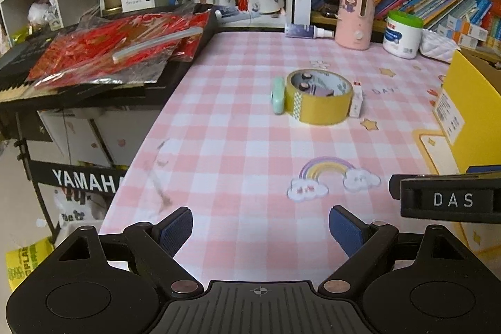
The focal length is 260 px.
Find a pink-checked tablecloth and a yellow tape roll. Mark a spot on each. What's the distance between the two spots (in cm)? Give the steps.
Pink-checked tablecloth: pixel (233, 130), depth ≈ 32.8 cm
Yellow tape roll: pixel (318, 97), depth ≈ 31.0 cm
Offset in the image plane ≈ 11.3 cm
Depth offset = 32.8 - 31.0 = 1.8 cm
Total distance = √(offset in the image plane² + depth offset²) = √(11.3² + 1.8²) = 11.4 cm
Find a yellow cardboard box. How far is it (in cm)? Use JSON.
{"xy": [483, 116], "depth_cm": 22.6}
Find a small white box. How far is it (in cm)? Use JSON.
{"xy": [356, 98], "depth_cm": 33.2}
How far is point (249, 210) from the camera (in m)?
0.241
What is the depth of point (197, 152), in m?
0.299
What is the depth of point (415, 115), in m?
0.360
